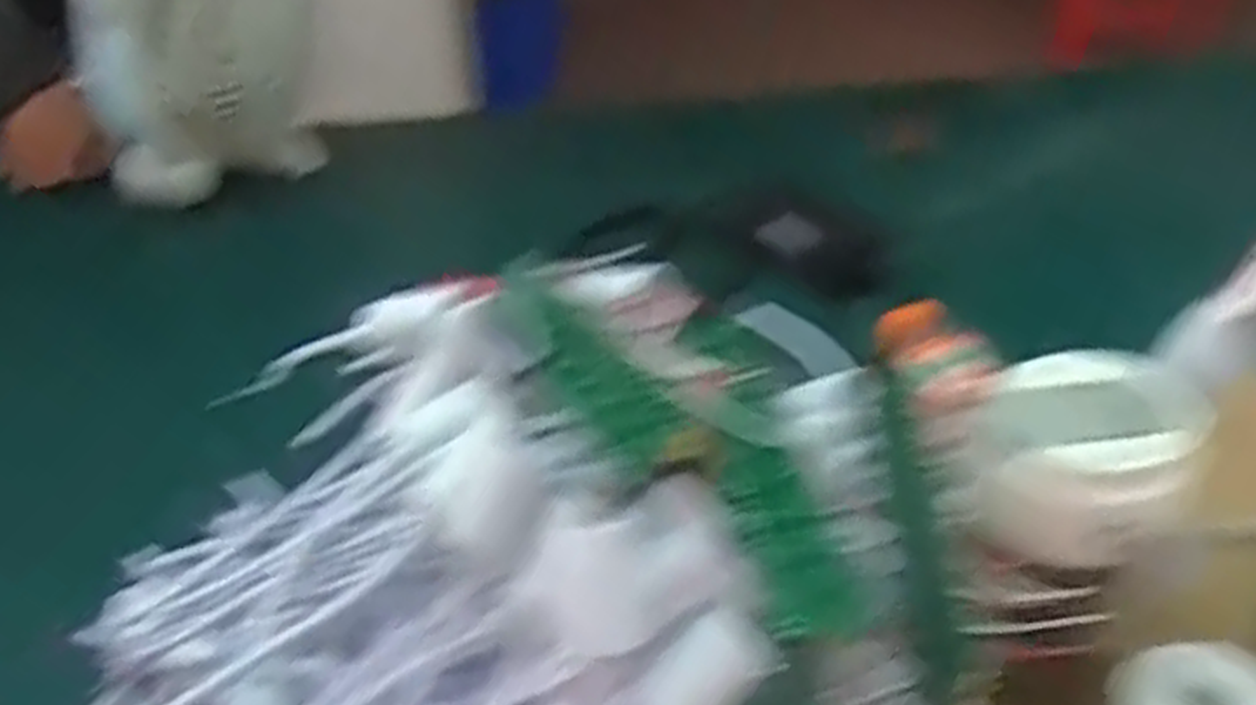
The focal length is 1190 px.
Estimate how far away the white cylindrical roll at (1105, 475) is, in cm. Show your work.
Edges: (967, 447), (1202, 447)
Physical size ~ 9.4 cm
Apparent size = 1202 - 967 = 235 px
Distance = focal length * physical size / apparent size = 1190 * 9.4 / 235 = 47.6 cm
